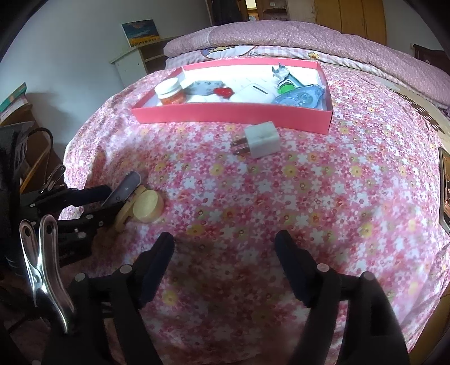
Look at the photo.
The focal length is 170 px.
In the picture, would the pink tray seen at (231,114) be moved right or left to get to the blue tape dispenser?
Right.

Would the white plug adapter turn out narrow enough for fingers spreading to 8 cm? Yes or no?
Yes.

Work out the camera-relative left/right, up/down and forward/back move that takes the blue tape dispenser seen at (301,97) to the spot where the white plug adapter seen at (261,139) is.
Left by 5.8 cm, down by 6.6 cm, back by 2.7 cm.

